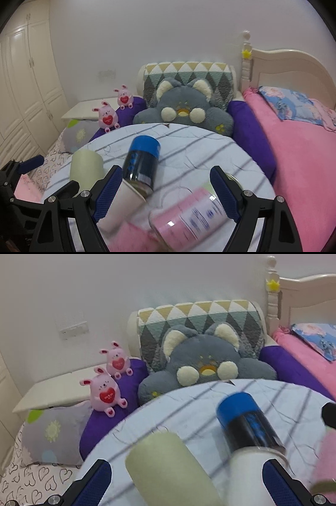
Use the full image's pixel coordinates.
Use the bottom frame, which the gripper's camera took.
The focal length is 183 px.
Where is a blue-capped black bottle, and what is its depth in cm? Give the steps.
Location: (249, 420)
Edges: (226, 442), (266, 418)
Apparent span = √((266 − 226)² + (442 − 418)²) = 47 px
Real span ≈ 6.0 cm
Depth = focal length × real span ÷ apparent span = 183 × 6.0 ÷ 47 = 23.4 cm
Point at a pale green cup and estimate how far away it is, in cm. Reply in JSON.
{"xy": [173, 484], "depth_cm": 16.1}
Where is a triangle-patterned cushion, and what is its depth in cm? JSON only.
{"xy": [198, 315], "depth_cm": 84.8}
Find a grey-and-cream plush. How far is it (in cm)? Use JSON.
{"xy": [204, 361], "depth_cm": 77.9}
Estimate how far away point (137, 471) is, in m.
0.180
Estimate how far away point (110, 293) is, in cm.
85.8
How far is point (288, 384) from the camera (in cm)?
35.7
